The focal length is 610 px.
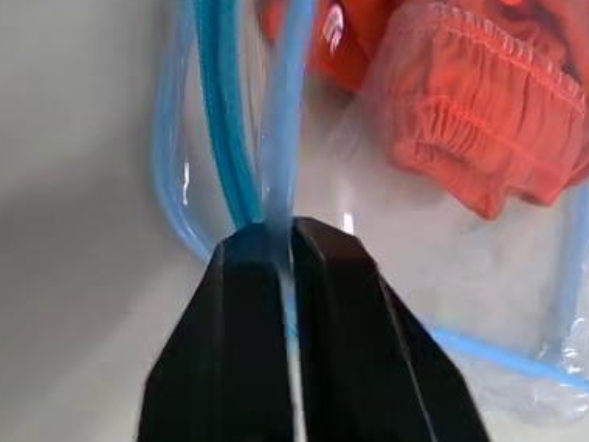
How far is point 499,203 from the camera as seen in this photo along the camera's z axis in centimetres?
16.4

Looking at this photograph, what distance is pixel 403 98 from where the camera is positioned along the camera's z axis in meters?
0.131

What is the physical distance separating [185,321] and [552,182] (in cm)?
13.2

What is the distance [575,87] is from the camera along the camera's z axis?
0.156 m

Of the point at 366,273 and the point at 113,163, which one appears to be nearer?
the point at 366,273

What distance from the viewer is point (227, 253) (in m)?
0.081

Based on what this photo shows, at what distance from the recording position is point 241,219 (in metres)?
0.094

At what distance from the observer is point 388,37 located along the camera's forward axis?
13.1cm

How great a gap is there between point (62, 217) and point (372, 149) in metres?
0.076

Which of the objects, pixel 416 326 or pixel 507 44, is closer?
pixel 416 326

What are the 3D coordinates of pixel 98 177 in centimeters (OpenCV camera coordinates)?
(-3.4, -0.8, 10.5)

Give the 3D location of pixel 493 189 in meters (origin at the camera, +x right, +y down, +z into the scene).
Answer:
(0.049, -0.008, 0.157)

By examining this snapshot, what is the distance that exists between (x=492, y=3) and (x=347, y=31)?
3.3 cm

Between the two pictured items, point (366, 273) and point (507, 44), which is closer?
point (366, 273)

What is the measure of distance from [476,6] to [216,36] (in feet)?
0.224

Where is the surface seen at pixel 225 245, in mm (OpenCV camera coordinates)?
(-9, 3, 84)

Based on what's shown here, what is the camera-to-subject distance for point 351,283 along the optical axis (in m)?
0.075

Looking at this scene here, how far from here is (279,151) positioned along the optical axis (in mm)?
101

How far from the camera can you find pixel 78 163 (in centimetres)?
10.2

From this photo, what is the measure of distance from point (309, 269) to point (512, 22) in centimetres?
9.3

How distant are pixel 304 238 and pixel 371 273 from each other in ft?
0.039
